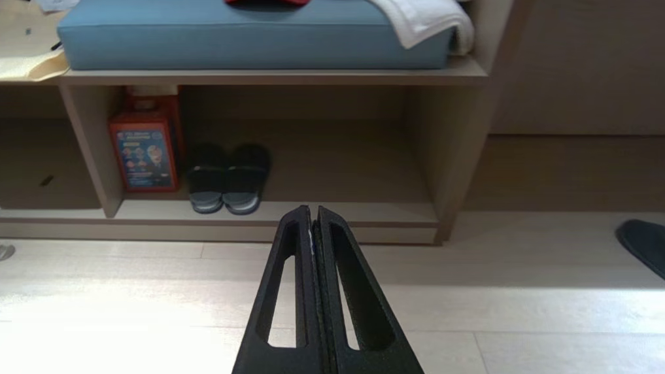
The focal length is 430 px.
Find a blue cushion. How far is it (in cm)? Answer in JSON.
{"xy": [123, 33], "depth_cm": 75.1}
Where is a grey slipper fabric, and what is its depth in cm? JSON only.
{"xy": [658, 244], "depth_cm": 97.9}
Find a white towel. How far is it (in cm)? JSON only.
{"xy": [422, 17], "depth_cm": 71.6}
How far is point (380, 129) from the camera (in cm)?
129.8
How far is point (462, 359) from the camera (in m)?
0.823
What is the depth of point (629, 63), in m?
1.232
